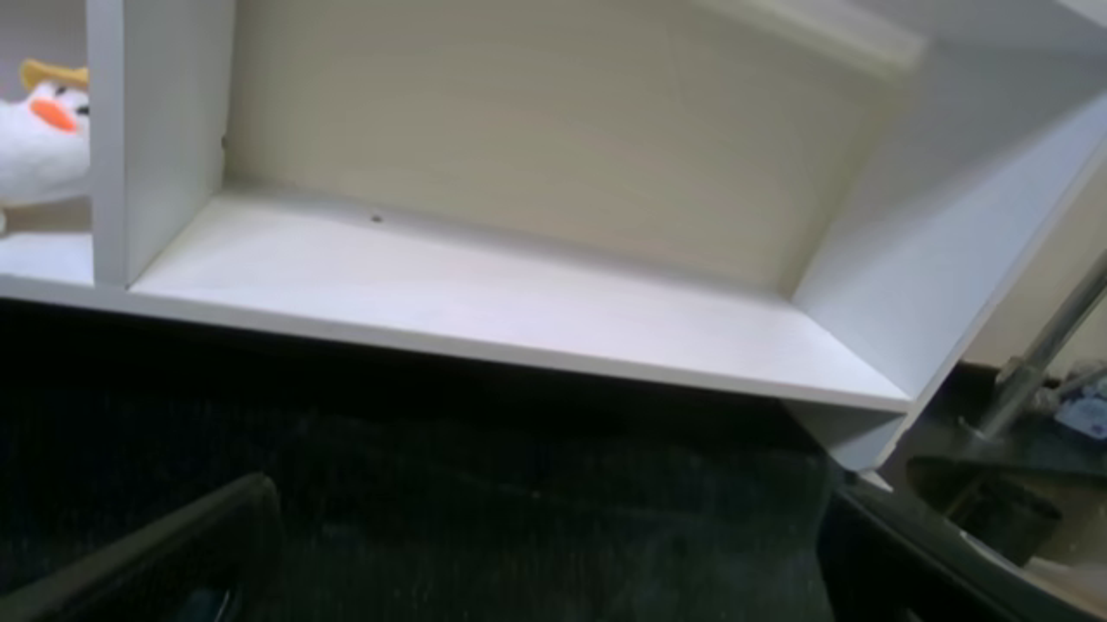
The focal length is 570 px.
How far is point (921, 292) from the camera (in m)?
0.470
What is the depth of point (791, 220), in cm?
57.3
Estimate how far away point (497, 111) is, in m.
0.462
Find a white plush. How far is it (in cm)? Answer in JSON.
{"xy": [44, 152], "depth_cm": 25.8}
